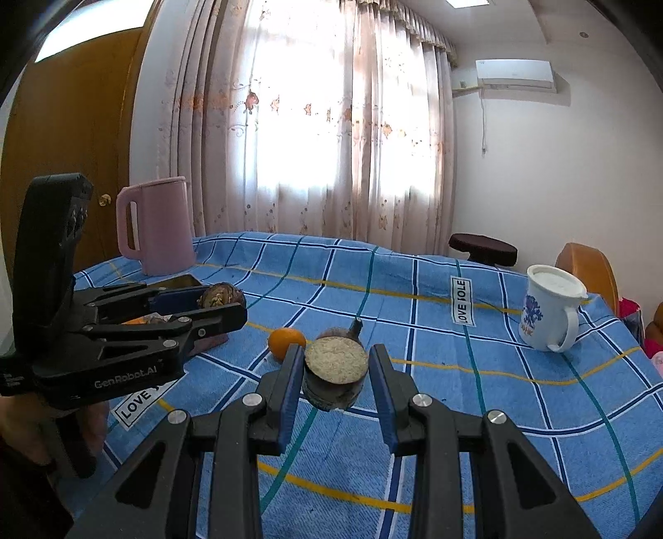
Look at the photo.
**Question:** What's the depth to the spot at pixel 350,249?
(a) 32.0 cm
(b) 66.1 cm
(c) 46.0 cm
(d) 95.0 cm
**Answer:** c

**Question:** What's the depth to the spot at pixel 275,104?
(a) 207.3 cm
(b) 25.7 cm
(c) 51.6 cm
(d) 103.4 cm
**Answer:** d

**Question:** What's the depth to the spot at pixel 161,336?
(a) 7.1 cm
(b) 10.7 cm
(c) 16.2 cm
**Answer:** b

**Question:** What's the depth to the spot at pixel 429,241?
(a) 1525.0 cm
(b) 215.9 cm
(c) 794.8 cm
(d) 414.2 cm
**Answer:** b

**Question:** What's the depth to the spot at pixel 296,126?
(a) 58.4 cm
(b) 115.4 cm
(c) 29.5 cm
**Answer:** b

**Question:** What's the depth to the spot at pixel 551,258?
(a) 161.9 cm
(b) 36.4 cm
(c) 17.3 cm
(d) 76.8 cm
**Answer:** a

